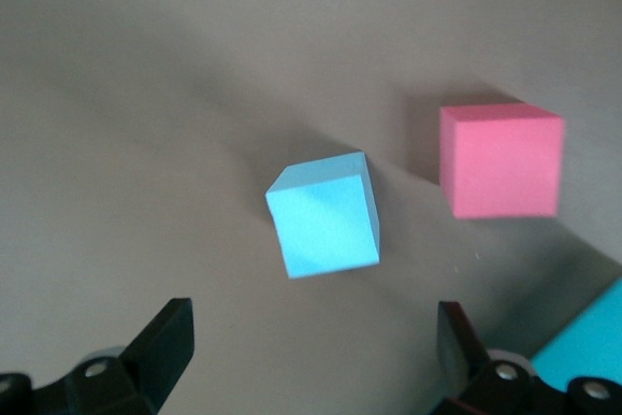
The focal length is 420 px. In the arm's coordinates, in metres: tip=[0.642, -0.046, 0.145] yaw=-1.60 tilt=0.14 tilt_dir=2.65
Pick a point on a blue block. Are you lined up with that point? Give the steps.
Blue block: at (324, 213)
Where the gripper would land: (336, 221)
Offset right in the image ≈ -0.007 m
Offset up in the image ≈ 0.006 m
Image right, in the arm's axes = (cos(yaw), sin(yaw)) = (cos(-1.60), sin(-1.60)) = (-0.029, -1.000)
Image up, in the arm's axes = (-sin(yaw), cos(yaw)) = (1.000, -0.029)
Move = offset right × image right + offset up × image up = -0.007 × (-0.029, -1.000) + 0.006 × (1.000, -0.029) = (0.006, 0.007) m
Goal = tip + move = (0.642, -0.046) + (0.006, 0.007) = (0.648, -0.039) m
Length of the move = √(0.006² + 0.007²) = 0.009 m
Lined up (within 0.02 m)? 0.009 < 0.02, so yes
